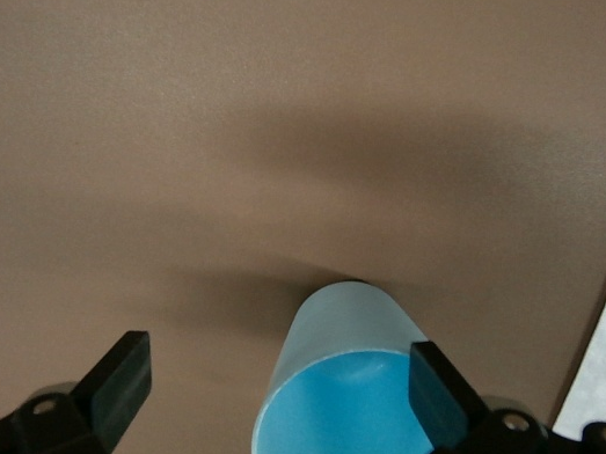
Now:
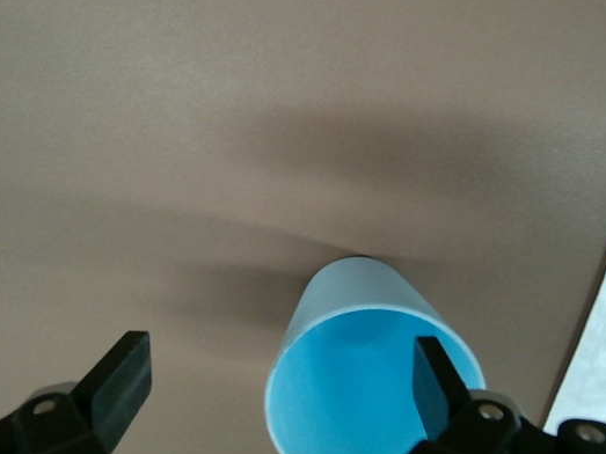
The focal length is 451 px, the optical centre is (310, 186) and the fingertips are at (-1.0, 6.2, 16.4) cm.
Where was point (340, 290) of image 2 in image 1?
[333, 316]
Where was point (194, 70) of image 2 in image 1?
[182, 82]
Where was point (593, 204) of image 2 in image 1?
[595, 229]
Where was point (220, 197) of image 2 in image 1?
[213, 202]
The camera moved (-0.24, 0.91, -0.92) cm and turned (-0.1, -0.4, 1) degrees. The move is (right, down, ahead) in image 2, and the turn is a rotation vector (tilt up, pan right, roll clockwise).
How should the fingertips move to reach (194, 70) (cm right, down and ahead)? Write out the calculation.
Same point in image 1: (182, 82)
Lens distortion: small
Without the rotation = (182, 82) rotated by (0.1, 0.4, -1) degrees = (184, 84)
Shift in y = 84 − 70 = 14 px
Pixels from centre = 84 − 186 = -102 px
Depth = (focal length × move down − pixels from centre × move ahead) / shift = (451 × 0.91 − (-102) × (-0.92)) / 14 = (410.41 − 93.84) / 14 = 316.57 / 14 = 22.6 cm
Right of the camera = (x − centre x) × depth / focal length = (194 − 310) × 22.6 / 451 = -5.8 cm
Down from the camera = (y − centre y) × depth / focal length = (70 − 186) × 22.6 / 451 = -5.8 cm
From the fingertips = (right, down, depth) − fingertips = (-5.8, -5.8, 22.6) − (-1.0, 6.2, 16.4) = (-4.8, -12.0, 6.2) cm
Would the fingertips close on that exact spot? no
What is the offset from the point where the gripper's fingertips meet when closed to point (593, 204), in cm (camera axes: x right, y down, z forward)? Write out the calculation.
Same point in image 1: (595, 229)
Lens distortion: small
Without the rotation = (595, 229) rotated by (0.1, 0.4, -1) degrees = (600, 223)
Shift in y = 223 − 204 = 19 px
Pixels from centre = 223 − 186 = 37 px
Depth = (focal length × move down − pixels from centre × move ahead) / shift = (451 × 0.91 − 37 × (-0.92)) / 19 = (410.41 − (-34.04)) / 19 = 444.45 / 19 = 23.4 cm
Right of the camera ≈ 14.9 cm
Down from the camera ≈ 0.9 cm
From the fingertips = (right, down, depth) − fingertips = (14.9, 0.9, 23.4) − (-1.0, 6.2, 16.4) = (15.9, -5.3, 7.0) cm
Would the fingertips close on that exact spot? no
